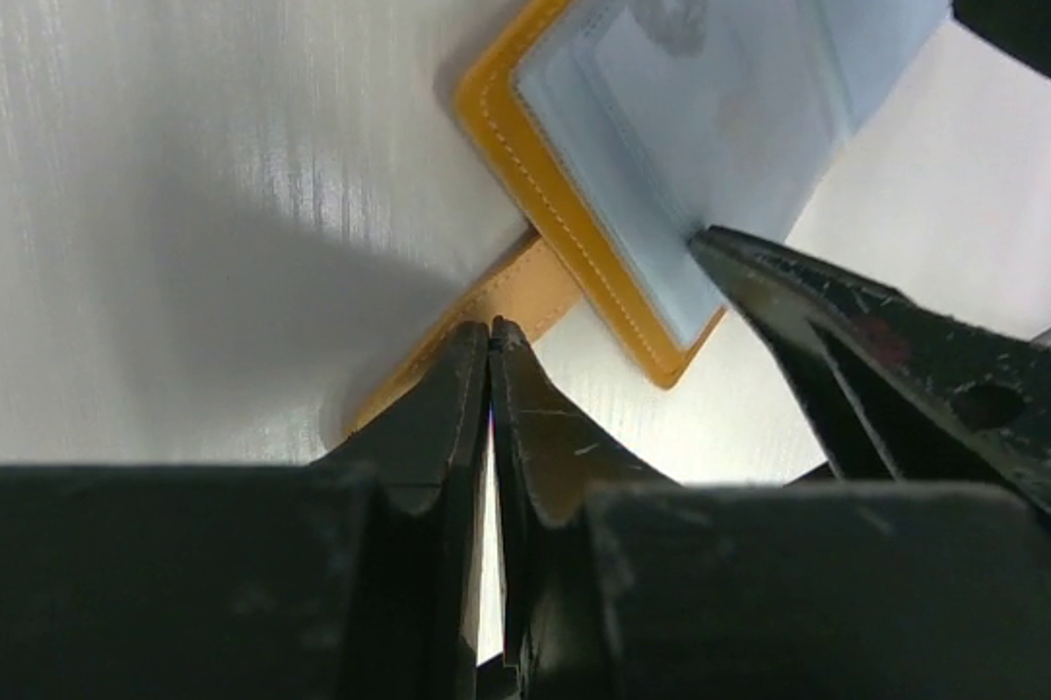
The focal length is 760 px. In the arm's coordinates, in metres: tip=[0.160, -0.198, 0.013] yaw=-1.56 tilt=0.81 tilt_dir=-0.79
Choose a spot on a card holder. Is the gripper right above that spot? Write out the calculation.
Card holder: pixel (677, 90)
Spot straight below the gripper: (480, 336)
Error right in the image: about 0.044 m
Error up in the image: about 0.046 m
Image right, in the arm's axes = (cos(yaw), sin(yaw)) = (cos(-1.56), sin(-1.56)) = (0.011, -1.000)
Image up, in the arm's axes = (-sin(yaw), cos(yaw)) = (1.000, 0.011)
Move = error right * image right + error up * image up = 0.044 * (0.011, -1.000) + 0.046 * (1.000, 0.011) = (0.046, -0.043) m
Target = tip + move = (0.160, -0.198) + (0.046, -0.043) = (0.206, -0.241) m
Length of the move = sqrt(0.046^2 + (-0.043)^2) = 0.063 m
Lined up (within 0.02 m)? 0.063 >= 0.02, so no
